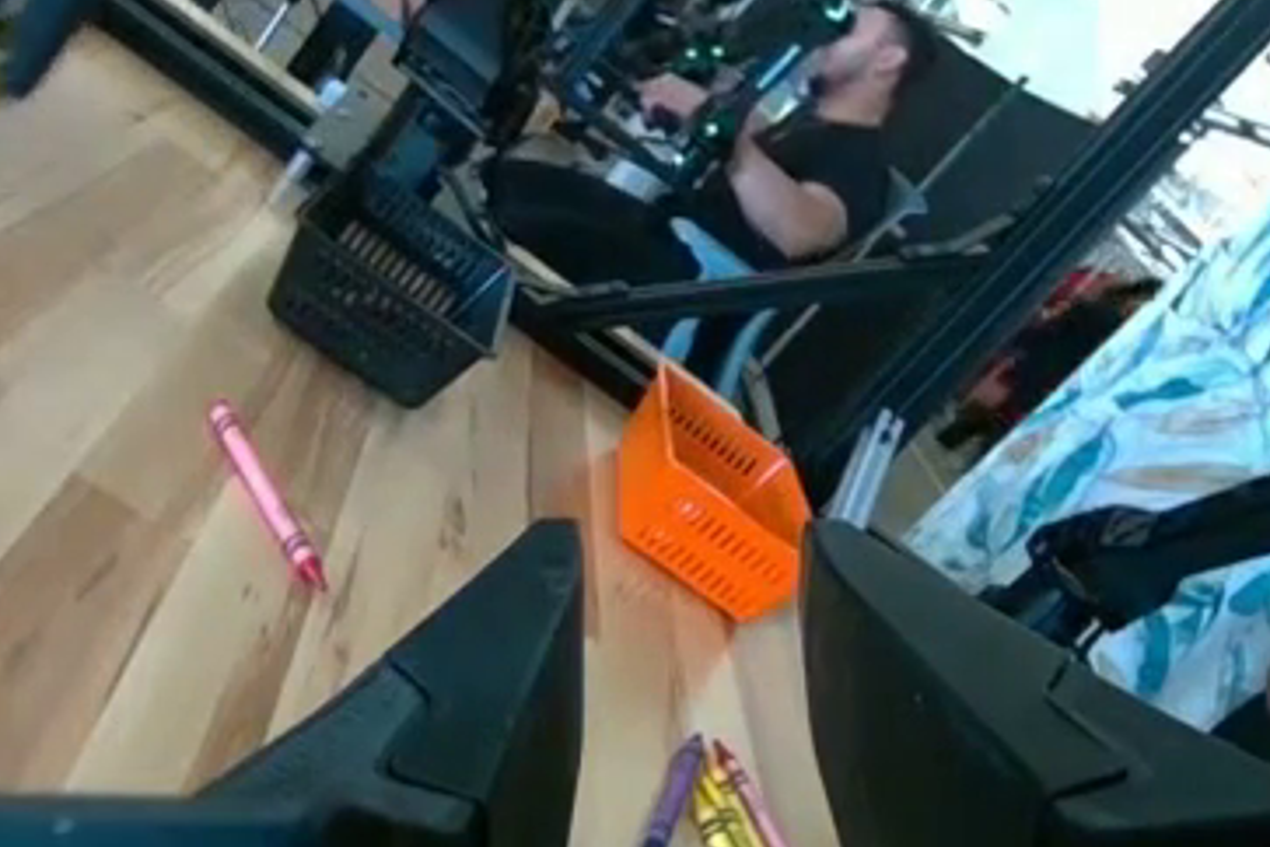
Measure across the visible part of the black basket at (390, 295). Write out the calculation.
Real size ~ 10.6 cm
Opposite edges: (299, 229), (492, 355)
Apparent size = sqrt((492 - 299)**2 + (355 - 229)**2) = 230 px
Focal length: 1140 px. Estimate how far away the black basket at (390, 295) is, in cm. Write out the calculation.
Depth = focal length * real size / apparent size = 1140 * 10.6 / 230 = 52.5 cm
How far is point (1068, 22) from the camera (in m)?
3.80
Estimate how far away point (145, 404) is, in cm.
41.7
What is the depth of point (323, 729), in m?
0.06
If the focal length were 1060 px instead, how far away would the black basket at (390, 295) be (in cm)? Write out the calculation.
Depth = focal length * real size / apparent size = 1060 * 10.6 / 230 = 48.9 cm
